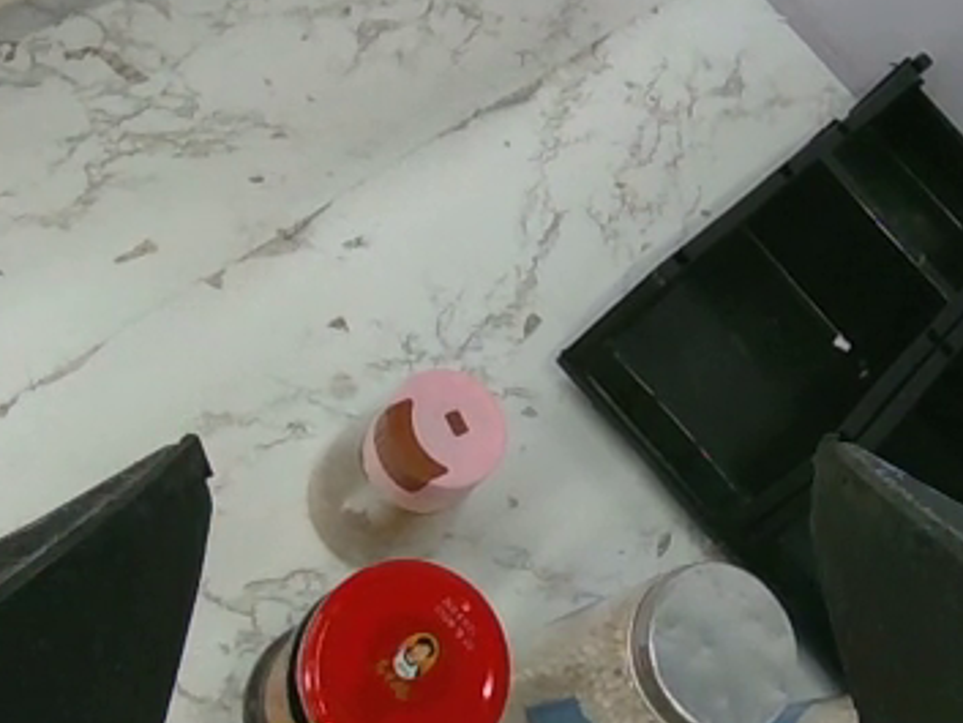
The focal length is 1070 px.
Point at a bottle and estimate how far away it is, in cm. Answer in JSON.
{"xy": [402, 465], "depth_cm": 38.6}
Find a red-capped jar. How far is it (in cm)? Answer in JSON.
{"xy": [383, 694], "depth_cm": 31.7}
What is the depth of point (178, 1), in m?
0.551
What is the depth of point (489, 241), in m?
0.561
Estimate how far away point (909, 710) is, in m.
0.115
